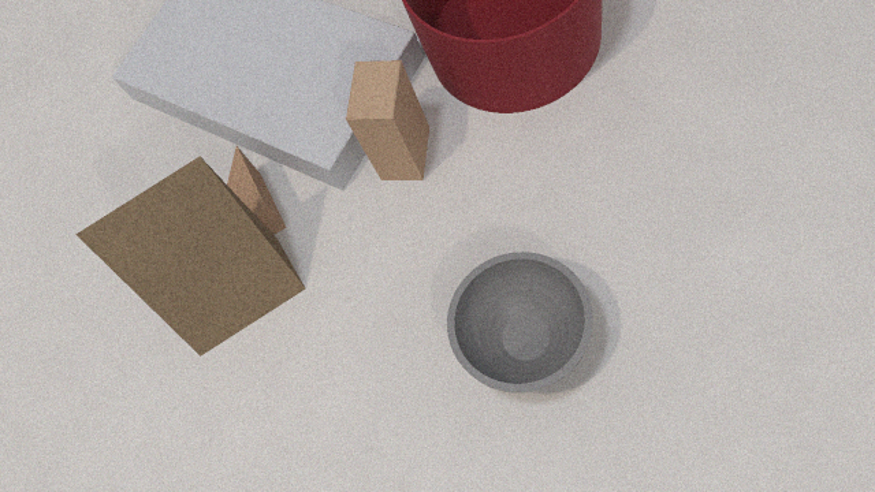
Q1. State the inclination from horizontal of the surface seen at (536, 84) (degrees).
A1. 87

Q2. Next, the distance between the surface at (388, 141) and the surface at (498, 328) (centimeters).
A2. 14.1

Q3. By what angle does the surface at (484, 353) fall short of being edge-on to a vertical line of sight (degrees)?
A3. 43

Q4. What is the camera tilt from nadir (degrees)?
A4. 26

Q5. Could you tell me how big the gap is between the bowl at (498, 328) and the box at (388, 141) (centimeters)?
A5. 9.4

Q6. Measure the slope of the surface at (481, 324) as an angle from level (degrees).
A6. 46

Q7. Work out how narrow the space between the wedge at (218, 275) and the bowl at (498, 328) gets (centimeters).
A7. 11.9

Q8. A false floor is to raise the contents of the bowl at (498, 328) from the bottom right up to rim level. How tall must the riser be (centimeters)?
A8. 3.6

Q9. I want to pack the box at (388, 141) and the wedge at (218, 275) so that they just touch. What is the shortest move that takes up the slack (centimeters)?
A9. 8.5

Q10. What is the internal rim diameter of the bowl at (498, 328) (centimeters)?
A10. 7.9

